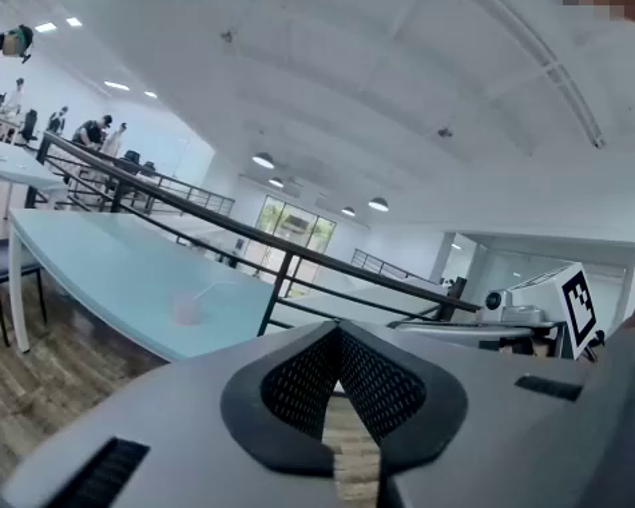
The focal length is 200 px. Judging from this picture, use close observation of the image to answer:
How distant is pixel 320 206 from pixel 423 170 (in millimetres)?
4480

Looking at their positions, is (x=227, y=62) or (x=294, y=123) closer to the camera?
(x=227, y=62)

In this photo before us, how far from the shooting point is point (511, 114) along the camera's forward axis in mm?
1711

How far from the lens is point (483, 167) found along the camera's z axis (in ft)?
10.108

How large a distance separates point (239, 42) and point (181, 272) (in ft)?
13.224

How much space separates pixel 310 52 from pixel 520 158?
4102 mm

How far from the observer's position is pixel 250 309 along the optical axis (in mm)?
944

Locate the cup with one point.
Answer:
[187,308]

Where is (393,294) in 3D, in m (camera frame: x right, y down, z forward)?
(1.255, 0.707, 3.250)

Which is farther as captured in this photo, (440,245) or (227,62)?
(440,245)

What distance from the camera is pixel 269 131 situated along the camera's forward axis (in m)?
5.077

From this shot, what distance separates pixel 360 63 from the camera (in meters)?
2.204

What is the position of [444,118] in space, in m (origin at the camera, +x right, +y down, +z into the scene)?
(2.100, -2.199, 2.481)

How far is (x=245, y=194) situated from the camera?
7.654 metres

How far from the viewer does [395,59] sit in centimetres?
190.0

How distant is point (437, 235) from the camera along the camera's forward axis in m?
4.401

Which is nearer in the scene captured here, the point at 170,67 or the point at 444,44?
the point at 444,44

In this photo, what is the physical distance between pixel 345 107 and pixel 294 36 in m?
1.605
